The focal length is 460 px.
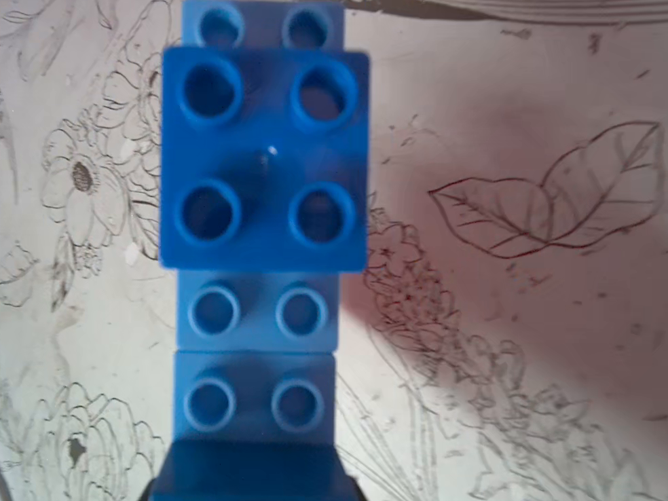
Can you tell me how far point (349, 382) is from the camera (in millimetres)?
186

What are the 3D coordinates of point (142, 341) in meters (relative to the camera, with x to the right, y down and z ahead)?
(-0.104, 0.046, 0.231)

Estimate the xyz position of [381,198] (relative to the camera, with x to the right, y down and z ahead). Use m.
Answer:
(0.017, -0.019, 0.186)

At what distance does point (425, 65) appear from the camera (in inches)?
7.18

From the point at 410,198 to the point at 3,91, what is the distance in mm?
318

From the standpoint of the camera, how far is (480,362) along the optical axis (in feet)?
0.553

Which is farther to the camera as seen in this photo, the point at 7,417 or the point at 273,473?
the point at 7,417

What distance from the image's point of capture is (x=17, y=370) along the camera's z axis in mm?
275

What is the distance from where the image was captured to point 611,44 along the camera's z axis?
161mm

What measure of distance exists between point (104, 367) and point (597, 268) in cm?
23.3

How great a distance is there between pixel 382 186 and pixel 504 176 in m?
0.042

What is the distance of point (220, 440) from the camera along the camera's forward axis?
3.18 inches

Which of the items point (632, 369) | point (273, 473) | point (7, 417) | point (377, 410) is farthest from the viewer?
point (7, 417)

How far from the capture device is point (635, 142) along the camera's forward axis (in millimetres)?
157

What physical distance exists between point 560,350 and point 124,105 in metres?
0.238

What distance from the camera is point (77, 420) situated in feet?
0.814

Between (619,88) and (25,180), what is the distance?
1.072 feet

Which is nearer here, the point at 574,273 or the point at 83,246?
the point at 574,273

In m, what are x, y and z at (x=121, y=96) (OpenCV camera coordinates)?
(-0.126, -0.086, 0.251)

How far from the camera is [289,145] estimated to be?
0.072 m

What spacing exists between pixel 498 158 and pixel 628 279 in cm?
5.1

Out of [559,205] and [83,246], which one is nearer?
[559,205]

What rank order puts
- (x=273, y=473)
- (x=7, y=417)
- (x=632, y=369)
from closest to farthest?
(x=273, y=473) < (x=632, y=369) < (x=7, y=417)
